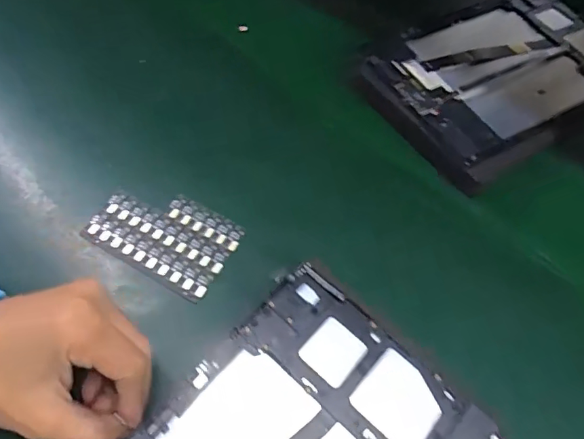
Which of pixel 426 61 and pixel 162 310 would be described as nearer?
pixel 162 310

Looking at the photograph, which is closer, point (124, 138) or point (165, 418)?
point (165, 418)

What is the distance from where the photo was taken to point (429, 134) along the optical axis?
0.390 meters

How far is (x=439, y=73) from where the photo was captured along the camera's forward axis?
0.419 meters

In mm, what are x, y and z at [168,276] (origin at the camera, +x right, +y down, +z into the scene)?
(-84, 39, 326)

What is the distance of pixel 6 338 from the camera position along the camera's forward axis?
0.226 m

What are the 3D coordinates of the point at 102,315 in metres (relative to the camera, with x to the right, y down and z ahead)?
(-0.096, 0.048, 0.242)

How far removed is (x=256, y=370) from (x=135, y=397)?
344 mm

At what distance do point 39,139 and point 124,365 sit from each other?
1.121 metres

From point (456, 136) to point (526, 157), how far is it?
0.062 metres

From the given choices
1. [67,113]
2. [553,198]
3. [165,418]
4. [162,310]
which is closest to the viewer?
[165,418]

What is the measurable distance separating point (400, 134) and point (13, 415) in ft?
1.081

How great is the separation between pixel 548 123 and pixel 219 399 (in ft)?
1.508

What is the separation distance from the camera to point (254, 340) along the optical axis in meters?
0.285

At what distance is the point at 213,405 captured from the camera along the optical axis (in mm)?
579

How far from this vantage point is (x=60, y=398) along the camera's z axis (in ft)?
0.792

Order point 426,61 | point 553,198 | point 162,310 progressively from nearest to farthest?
point 162,310 < point 553,198 < point 426,61

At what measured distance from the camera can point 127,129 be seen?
1.183m

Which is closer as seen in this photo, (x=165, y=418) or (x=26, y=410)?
(x=26, y=410)

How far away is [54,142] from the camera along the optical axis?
46.79 inches

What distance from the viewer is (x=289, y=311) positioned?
29.5cm

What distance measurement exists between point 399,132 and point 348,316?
0.598ft

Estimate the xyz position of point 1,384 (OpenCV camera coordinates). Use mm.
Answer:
(-137, 78, 226)
